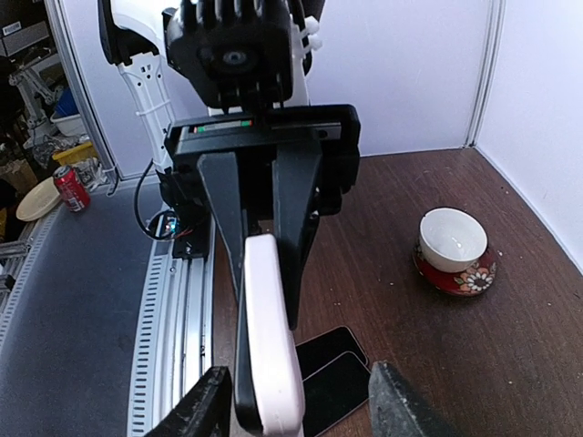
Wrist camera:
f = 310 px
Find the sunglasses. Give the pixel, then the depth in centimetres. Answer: Not in frame
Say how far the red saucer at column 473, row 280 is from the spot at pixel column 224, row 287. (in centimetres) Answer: 41.5 cm
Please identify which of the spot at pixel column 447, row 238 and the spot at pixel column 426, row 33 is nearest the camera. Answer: The spot at pixel column 447, row 238
